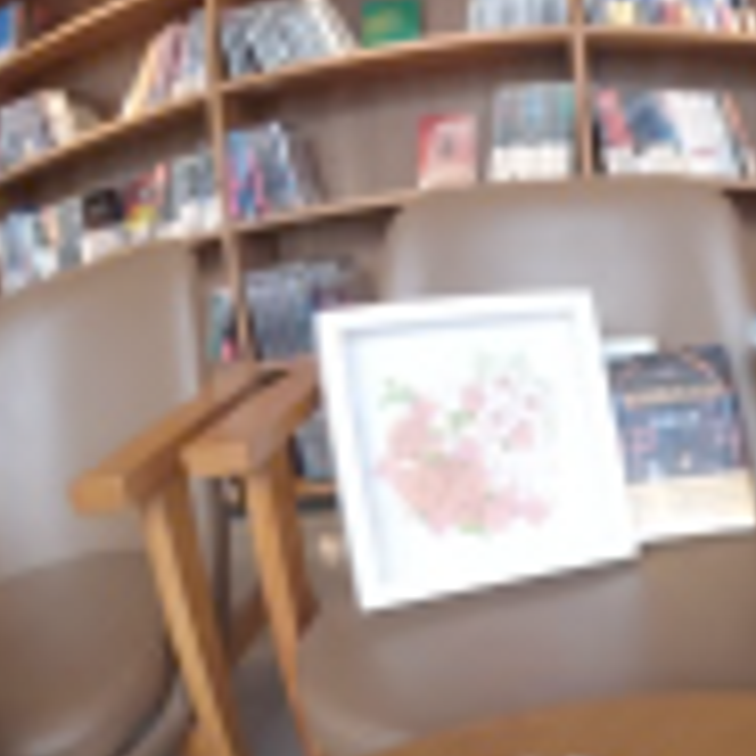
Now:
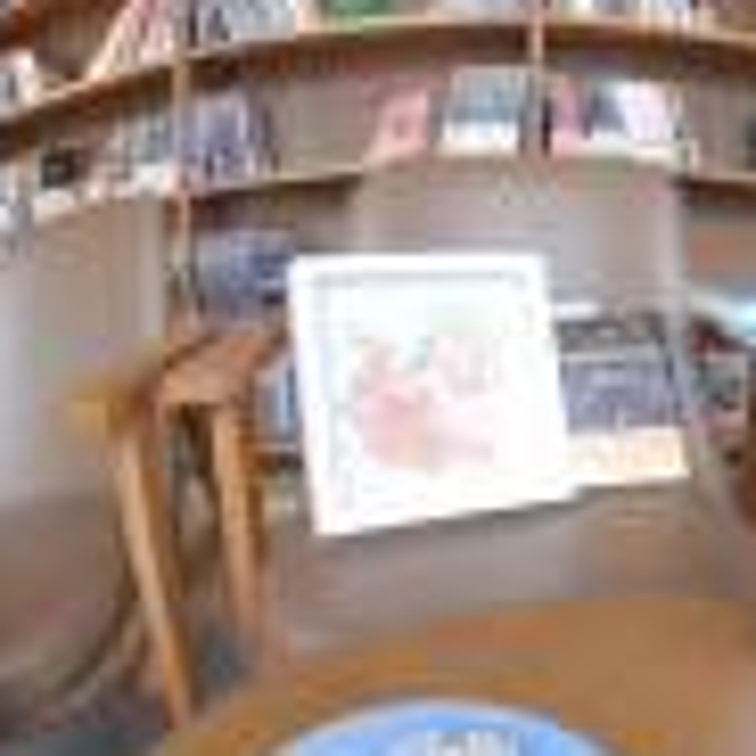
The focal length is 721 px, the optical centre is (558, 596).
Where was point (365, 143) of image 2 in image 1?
[414, 169]
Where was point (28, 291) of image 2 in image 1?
[60, 347]
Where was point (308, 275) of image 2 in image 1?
[336, 329]
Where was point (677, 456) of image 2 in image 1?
[746, 502]
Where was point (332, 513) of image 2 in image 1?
[374, 584]
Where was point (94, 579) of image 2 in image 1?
[134, 651]
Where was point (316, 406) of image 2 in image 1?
[352, 469]
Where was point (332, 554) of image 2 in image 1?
[376, 628]
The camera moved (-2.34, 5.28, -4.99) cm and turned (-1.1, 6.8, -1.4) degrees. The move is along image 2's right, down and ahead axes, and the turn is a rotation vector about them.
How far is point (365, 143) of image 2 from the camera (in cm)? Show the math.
In image 1: (414, 169)
Lens distortion: too large to triangulate
Depth by eye ~ 163.5 cm
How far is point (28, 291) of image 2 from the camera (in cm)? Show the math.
In image 1: (60, 347)
Lens distortion: too large to triangulate
Depth by eye ~ 74.7 cm
